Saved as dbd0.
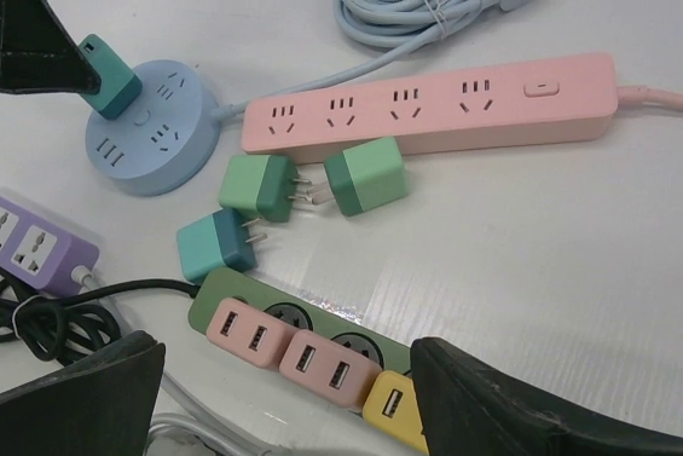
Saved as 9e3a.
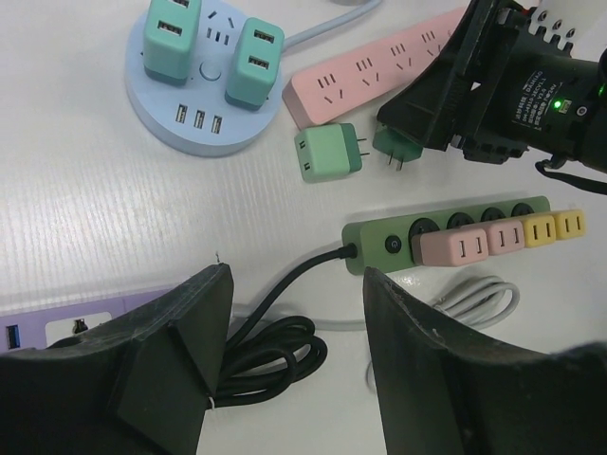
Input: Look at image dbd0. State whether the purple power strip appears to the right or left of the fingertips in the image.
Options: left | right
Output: left
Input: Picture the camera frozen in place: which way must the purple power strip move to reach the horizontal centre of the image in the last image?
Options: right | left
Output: right
